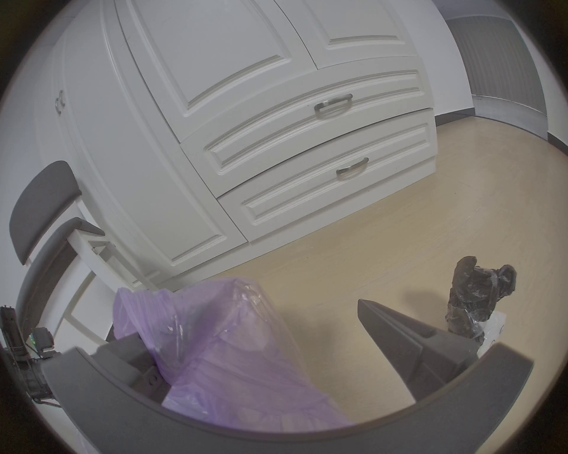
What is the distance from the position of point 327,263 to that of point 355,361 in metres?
0.248

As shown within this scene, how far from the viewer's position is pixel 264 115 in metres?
0.316

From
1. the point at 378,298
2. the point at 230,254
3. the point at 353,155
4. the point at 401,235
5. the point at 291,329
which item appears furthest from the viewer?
the point at 230,254

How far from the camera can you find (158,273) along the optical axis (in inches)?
21.75

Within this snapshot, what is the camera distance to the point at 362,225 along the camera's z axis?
44.6 centimetres

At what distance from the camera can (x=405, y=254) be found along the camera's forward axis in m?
0.307

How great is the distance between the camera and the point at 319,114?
0.324m

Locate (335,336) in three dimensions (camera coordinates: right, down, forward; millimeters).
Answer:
(104, 217, 255)

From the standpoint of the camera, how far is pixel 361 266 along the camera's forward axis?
1.141 feet

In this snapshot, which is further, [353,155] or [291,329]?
[353,155]

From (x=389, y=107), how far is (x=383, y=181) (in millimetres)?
234

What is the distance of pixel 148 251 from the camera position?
19.09 inches

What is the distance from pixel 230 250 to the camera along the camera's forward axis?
0.532m

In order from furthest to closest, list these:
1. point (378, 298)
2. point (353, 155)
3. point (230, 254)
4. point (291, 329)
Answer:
point (230, 254) → point (353, 155) → point (291, 329) → point (378, 298)

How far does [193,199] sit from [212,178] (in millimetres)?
95

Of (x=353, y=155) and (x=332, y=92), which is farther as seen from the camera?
(x=353, y=155)

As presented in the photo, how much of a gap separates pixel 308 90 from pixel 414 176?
47.4 cm

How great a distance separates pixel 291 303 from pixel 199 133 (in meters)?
0.486

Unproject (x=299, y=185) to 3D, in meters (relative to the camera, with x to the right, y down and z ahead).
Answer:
(0.047, -0.118, 0.426)

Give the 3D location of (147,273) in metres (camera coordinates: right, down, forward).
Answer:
(-0.634, 0.215, 0.548)

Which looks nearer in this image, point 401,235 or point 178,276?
point 401,235

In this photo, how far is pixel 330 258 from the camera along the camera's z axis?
415mm

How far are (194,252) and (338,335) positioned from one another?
1.724 feet
